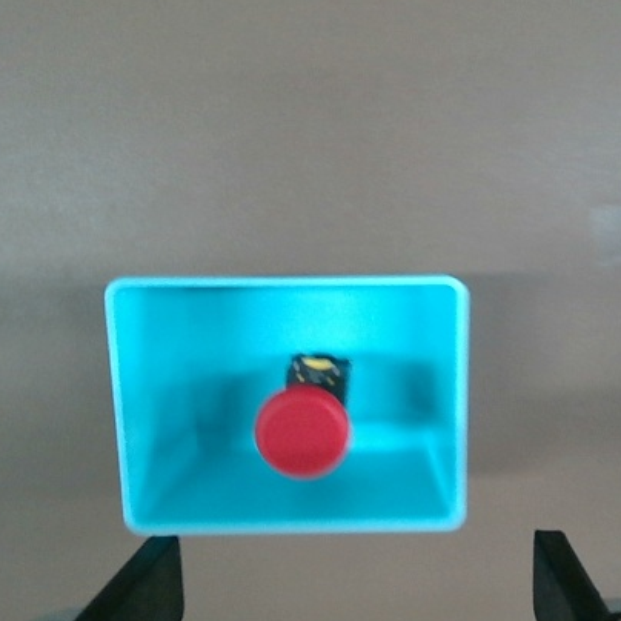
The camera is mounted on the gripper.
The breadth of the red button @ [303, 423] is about 3.7 centimetres.
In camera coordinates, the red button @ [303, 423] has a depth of 23.4 centimetres.
